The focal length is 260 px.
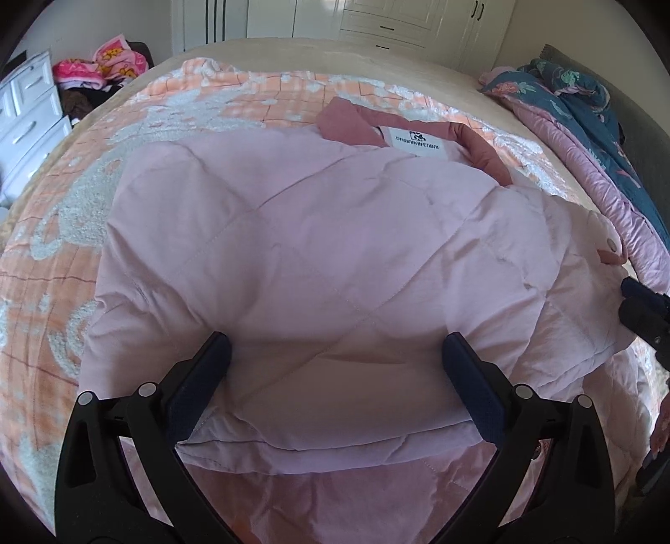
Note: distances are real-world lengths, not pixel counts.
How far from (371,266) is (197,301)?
3.12 inches

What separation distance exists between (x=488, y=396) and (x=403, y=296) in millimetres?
55

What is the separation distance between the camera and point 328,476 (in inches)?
3.33

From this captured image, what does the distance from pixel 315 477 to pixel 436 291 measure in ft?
0.33

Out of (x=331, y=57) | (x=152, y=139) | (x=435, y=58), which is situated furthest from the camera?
(x=435, y=58)

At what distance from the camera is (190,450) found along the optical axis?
0.08 meters

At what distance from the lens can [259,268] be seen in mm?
109

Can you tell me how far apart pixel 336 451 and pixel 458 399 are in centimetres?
5.4

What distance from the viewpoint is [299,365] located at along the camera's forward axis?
0.313 ft

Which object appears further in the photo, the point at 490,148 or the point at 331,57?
the point at 331,57

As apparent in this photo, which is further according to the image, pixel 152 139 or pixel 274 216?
pixel 152 139

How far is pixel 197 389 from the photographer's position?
72 mm

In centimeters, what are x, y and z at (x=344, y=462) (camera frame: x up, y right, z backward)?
(-7.9, 0.4, -8.2)

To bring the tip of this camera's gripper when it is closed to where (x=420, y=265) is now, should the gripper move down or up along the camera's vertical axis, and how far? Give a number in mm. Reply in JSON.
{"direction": "up", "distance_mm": 35}

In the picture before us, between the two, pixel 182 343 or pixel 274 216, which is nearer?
pixel 182 343

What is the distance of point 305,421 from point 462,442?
0.233 feet

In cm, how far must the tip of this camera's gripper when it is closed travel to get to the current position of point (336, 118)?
20.4

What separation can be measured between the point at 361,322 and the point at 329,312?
1.3 centimetres

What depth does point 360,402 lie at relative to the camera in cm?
8.8

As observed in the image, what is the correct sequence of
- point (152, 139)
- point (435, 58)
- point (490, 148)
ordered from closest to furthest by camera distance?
point (152, 139), point (490, 148), point (435, 58)

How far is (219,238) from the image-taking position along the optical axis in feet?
0.36

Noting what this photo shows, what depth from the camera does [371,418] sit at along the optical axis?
0.280 ft

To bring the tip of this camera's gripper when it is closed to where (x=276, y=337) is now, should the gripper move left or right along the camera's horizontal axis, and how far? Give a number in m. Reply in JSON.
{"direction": "left", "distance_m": 0.023}

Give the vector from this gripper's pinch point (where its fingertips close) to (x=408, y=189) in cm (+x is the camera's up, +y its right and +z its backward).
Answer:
(7.6, 4.0, 0.0)

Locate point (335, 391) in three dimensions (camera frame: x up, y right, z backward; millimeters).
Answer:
(-47, 0, -90)

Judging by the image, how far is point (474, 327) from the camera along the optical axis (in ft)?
0.34

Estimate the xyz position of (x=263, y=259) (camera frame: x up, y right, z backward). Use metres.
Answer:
(0.003, -0.031, -0.110)
